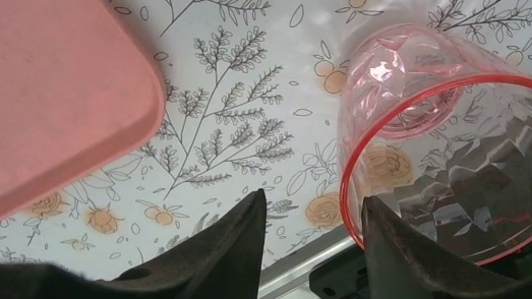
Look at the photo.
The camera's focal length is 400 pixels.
The salmon-pink rectangular tray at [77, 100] lies to the gripper's left.
The along-axis distance from the fingertips to the salmon-pink rectangular tray works out to 0.07m.
